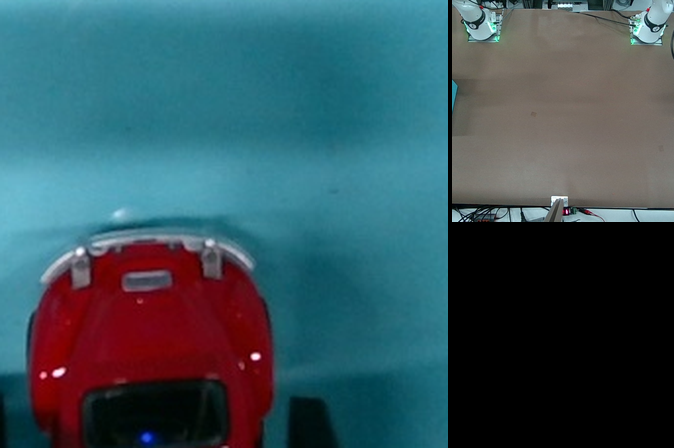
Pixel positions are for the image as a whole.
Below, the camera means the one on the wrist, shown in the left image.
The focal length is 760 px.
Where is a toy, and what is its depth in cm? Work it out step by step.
Position in the image: (151, 415)
Edges: (44, 429), (261, 429)
Size in the image = 261 - 44 = 217 px
Physical size: about 3.8 cm
Distance from the camera = focal length * physical size / size in the image = 760 * 3.8 / 217 = 13.3 cm
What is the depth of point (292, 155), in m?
0.152
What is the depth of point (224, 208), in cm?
15.3
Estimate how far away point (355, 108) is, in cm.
15.0
